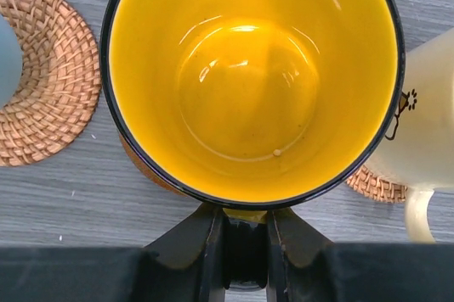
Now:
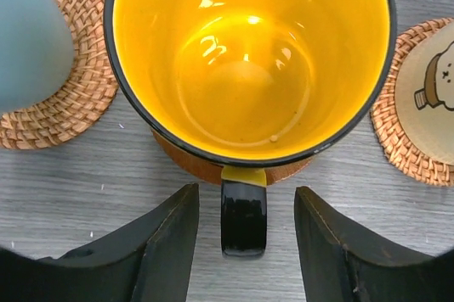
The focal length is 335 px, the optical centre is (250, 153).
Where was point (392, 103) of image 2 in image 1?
hidden
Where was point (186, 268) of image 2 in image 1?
on the gripper
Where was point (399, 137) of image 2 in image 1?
hidden
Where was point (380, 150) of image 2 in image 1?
hidden
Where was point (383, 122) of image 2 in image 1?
hidden
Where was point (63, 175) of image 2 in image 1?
[36, 181]
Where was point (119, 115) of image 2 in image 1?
[92, 126]
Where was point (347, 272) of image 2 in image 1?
on the gripper
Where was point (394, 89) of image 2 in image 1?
hidden
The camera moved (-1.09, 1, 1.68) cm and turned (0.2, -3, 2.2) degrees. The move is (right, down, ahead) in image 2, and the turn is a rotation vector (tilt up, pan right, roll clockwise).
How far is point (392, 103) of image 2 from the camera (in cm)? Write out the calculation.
Match in image 1: hidden, so can't triangulate
Depth by eye ≈ 19.0 cm
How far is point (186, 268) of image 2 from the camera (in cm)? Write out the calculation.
Match in image 1: it moves with the camera, so can't triangulate
Depth by eye ≈ 12.1 cm
